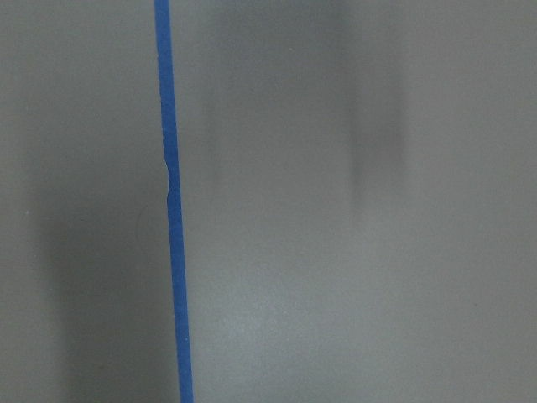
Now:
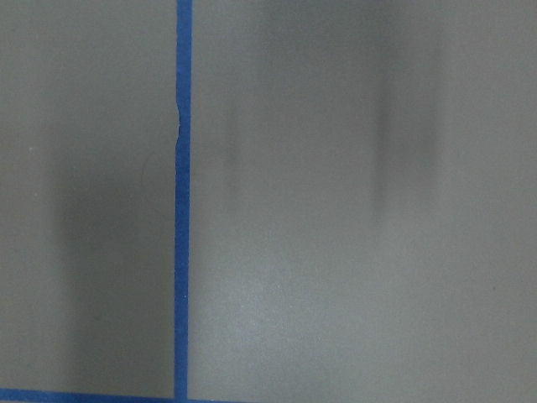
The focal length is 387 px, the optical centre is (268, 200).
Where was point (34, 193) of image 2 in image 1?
[33, 254]
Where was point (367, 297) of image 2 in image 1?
[357, 323]
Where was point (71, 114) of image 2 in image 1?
[64, 177]
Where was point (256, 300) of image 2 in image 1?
[254, 336]
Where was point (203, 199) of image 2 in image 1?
[196, 246]
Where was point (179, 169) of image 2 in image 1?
[171, 220]
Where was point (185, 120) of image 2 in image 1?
[173, 174]
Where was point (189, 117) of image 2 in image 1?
[177, 172]
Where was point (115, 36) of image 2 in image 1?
[101, 102]
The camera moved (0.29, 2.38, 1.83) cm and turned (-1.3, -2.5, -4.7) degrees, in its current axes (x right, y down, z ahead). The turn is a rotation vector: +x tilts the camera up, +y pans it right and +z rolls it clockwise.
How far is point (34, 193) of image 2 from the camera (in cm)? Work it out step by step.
Match in image 1: (33, 254)
Lens distortion: small
Corrected for the turn = (33, 254) rotated by (1.3, 2.5, 4.7) degrees = (53, 226)
Disparity in y = 226 - 193 = 33 px
Pixels from centre = 226 - 200 = 26 px
Depth = (focal length * move down - pixels from centre * move ahead) / disparity = (387 * 2.38 - 26 * 1.83) / 33 = (921.06 - 47.58) / 33 = 873.48 / 33 = 26.5 cm
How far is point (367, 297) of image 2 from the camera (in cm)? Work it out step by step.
Match in image 1: (357, 323)
Lens distortion: small
Corrected for the turn = (357, 323) rotated by (1.3, 2.5, 4.7) degrees = (364, 322)
Disparity in y = 322 - 297 = 25 px
Pixels from centre = 322 - 200 = 122 px
Depth = (focal length * move down - pixels from centre * move ahead) / disparity = (387 * 2.38 - 122 * 1.83) / 25 = (921.06 - 223.26) / 25 = 697.8 / 25 = 27.9 cm
